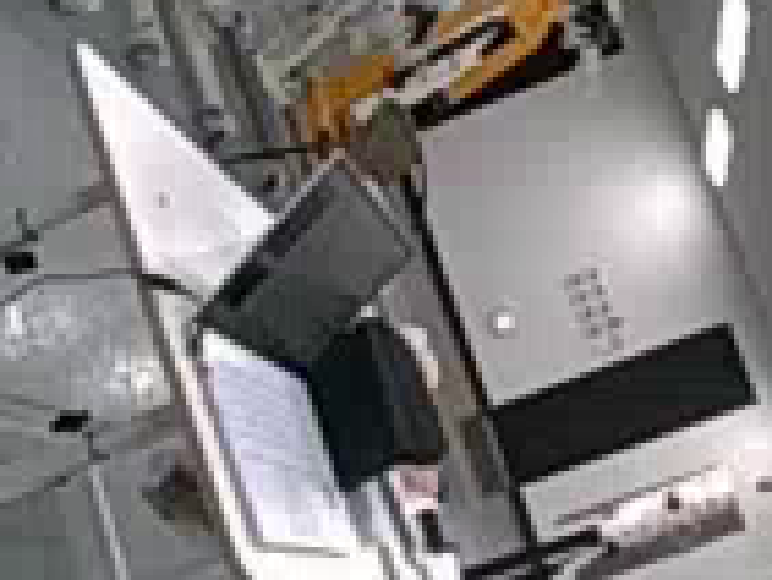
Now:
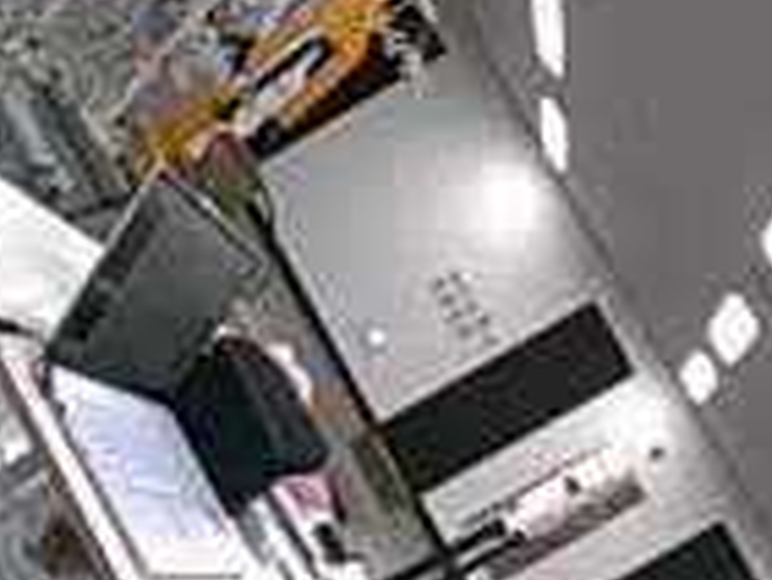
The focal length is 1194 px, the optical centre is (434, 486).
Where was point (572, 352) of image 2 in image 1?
[697, 370]
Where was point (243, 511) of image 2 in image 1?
[356, 490]
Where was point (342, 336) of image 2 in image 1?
[470, 316]
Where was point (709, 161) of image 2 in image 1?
out of view
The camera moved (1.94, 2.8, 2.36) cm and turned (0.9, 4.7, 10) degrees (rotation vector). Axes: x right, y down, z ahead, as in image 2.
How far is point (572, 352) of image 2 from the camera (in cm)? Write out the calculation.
In image 1: (697, 370)
Lens distortion: small
With the camera's turn undone = (697, 370) rotated by (-0.9, -4.7, -10) degrees = (574, 356)
Disparity in y = 356 - 352 = 4 px, too small to triangulate
Depth ~ 926.9 cm
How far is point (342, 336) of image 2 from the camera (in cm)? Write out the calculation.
In image 1: (470, 316)
Lens distortion: small
With the camera's turn undone = (470, 316) rotated by (-0.9, -4.7, -10) degrees = (344, 340)
Disparity in y = 340 - 336 = 4 px, too small to triangulate
Depth ~ 904.6 cm
